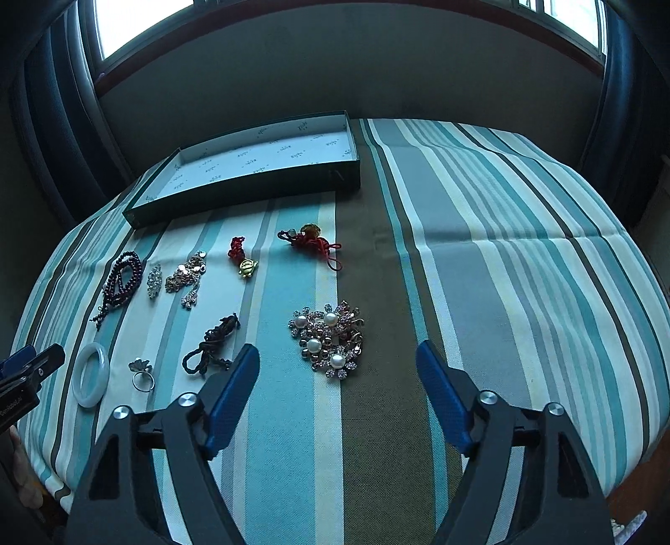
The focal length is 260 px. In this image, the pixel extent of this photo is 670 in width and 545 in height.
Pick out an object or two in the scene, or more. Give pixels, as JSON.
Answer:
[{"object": "dark cord charm", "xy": [212, 346]}, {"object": "ring", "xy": [143, 375]}]

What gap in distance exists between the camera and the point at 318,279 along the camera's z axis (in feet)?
0.631

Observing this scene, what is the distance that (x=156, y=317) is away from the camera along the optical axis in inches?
7.19

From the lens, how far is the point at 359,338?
0.518 feet

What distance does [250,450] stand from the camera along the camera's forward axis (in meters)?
0.120

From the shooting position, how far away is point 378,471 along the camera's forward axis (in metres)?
0.109

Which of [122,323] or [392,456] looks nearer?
[392,456]

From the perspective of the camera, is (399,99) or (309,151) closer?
(309,151)

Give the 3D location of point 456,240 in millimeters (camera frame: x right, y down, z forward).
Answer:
(102, -36, 207)

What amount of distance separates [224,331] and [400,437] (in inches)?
5.18

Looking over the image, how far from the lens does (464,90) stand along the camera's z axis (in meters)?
0.558

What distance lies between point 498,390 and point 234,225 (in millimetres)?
269

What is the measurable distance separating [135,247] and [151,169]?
1.311 feet

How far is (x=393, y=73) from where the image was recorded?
1.773ft

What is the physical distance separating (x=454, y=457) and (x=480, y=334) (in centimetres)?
8.2

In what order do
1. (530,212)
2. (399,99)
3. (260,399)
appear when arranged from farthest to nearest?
(399,99) > (530,212) > (260,399)

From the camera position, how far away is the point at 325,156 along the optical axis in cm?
31.8

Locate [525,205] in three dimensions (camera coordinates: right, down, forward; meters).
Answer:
(0.215, -0.089, 0.231)
